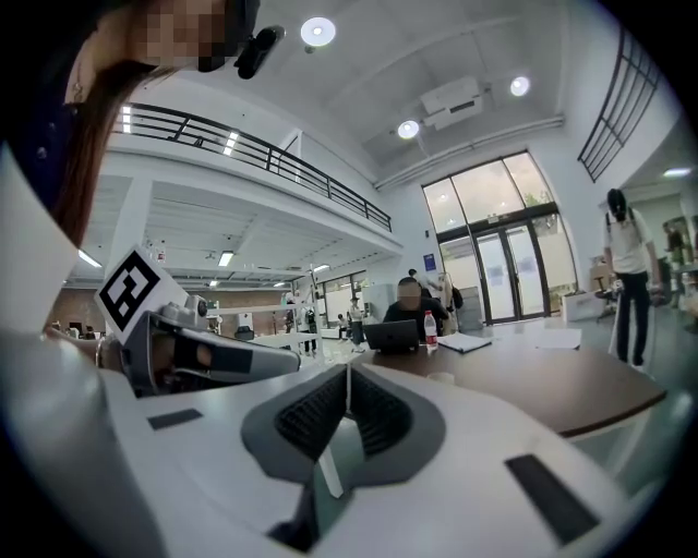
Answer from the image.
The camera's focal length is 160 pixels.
How far does the camera sit from the blue sign seen at 433,264 in feet?
Answer:
approx. 13.1 feet
Can you tell if the spot at 420,199 is closer to the camera than the spot at 205,221? Return a boolean.
Answer:
false
How far does the spot at 418,202 lie from the point of view of this shot in feet?
Answer:
approx. 14.0 feet
Camera-wise, the spot at 432,268 or the spot at 384,204, which is closer?
Answer:
the spot at 432,268
What's the depth to the spot at 421,169 in feet?
Answer:
approx. 12.9 feet
